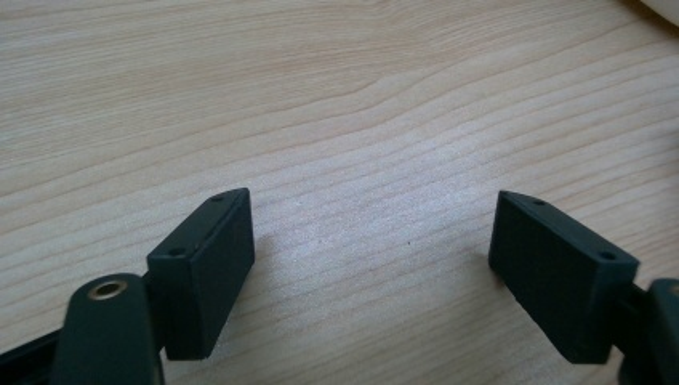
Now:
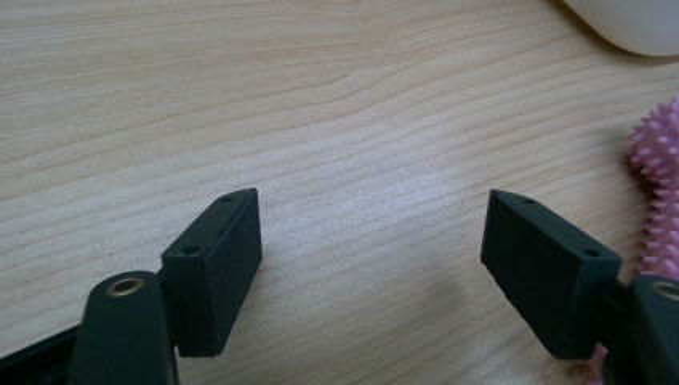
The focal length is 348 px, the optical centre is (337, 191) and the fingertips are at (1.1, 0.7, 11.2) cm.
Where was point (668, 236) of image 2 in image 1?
out of view
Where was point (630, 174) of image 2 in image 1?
out of view
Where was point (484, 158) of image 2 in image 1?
[530, 168]
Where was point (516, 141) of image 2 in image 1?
[568, 149]
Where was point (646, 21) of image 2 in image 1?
out of view
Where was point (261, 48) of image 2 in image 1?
[282, 59]
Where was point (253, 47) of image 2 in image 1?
[274, 57]
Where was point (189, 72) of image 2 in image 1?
[209, 88]
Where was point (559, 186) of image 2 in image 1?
[624, 200]
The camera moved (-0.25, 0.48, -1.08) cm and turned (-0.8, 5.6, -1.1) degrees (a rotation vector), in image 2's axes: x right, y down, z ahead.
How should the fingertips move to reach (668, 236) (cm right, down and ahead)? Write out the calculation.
Same point in image 1: out of view, so can't triangulate
Estimated depth ≈ 11.3 cm
Right of the camera = (x − centre x) × depth / focal length = (668 − 337) × 11.3 / 348 = 10.7 cm
Down from the camera = (y − centre y) × depth / focal length = (236 − 191) × 11.3 / 348 = 1.5 cm
From the fingertips = (right, down, depth) − fingertips = (10.7, 1.5, 11.3) − (1.1, 0.7, 11.2) = (9.6, 0.8, 0.1) cm
Between the fingers? no
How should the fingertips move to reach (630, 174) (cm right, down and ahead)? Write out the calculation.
Same point in image 1: out of view, so can't triangulate
Estimated depth ≈ 14.0 cm
Right of the camera = (x − centre x) × depth / focal length = (630 − 337) × 14.0 / 348 = 11.8 cm
Down from the camera = (y − centre y) × depth / focal length = (174 − 191) × 14.0 / 348 = -0.7 cm
From the fingertips = (right, down, depth) − fingertips = (11.8, -0.7, 14.0) − (1.1, 0.7, 11.2) = (10.7, -1.4, 2.8) cm
Between the fingers? no
